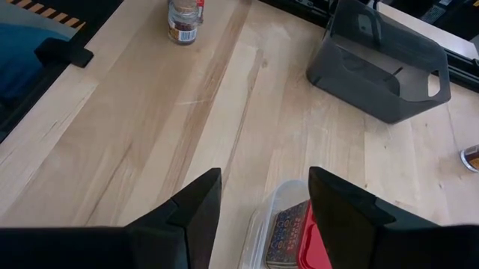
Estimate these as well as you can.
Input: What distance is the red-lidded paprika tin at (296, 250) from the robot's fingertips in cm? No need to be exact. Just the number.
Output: 13
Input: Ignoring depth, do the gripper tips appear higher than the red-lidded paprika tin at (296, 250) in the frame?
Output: yes
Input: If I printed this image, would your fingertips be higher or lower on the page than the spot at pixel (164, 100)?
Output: lower
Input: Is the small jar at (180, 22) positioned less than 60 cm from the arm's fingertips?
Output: yes
